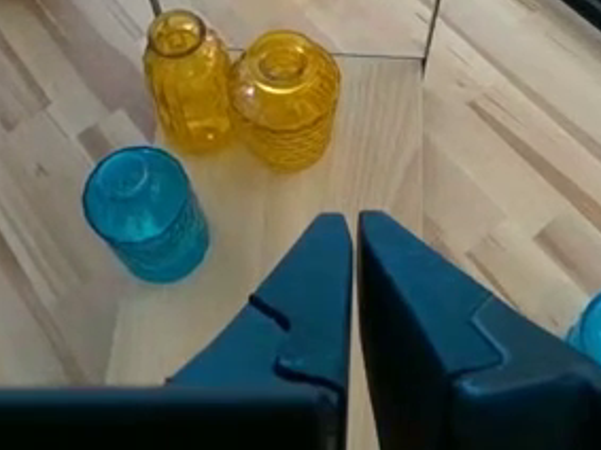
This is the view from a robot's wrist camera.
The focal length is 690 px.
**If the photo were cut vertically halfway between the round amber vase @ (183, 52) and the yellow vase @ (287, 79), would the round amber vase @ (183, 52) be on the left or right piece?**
left

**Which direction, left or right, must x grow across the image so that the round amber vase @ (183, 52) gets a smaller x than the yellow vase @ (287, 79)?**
right

